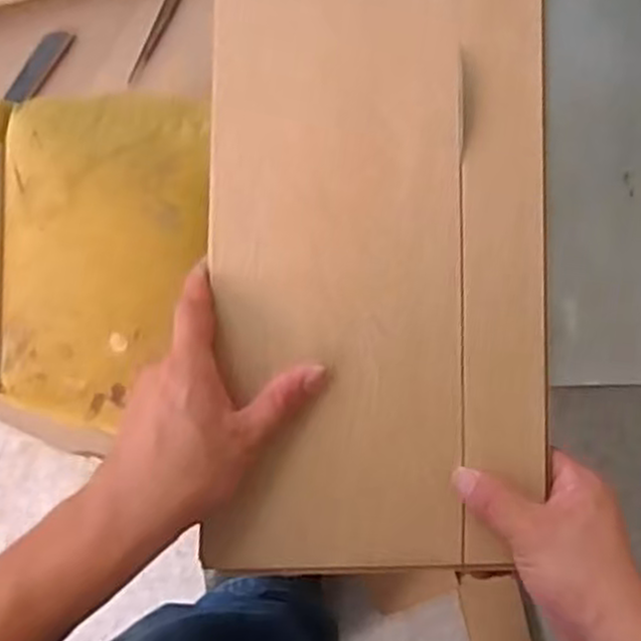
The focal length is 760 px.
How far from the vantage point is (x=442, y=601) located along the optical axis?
74.7cm

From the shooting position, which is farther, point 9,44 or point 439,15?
point 9,44

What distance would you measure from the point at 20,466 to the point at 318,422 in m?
0.455

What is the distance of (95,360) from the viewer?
0.550 metres

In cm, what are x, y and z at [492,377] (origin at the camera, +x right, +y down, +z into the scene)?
(10.8, 3.6, 46.2)

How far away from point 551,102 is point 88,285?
1.066 feet

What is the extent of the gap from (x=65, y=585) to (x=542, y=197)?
33.7 centimetres

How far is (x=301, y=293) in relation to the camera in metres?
0.478

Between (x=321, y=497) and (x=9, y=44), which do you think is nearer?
(x=321, y=497)

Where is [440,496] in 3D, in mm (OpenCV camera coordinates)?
(75, 107, 463)

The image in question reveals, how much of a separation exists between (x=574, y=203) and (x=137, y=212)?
0.286 meters

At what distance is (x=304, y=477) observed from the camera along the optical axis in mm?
472

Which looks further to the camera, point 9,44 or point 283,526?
point 9,44

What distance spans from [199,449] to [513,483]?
18.4 centimetres

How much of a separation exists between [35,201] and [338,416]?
251 mm

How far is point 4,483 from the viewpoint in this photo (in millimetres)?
825

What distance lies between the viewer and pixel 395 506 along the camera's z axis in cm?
46.7

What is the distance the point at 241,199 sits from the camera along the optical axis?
487 mm

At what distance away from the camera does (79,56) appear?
2.701 feet

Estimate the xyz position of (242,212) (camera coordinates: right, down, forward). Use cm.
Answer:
(-4.5, -6.8, 48.7)

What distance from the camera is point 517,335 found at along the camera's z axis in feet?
1.508
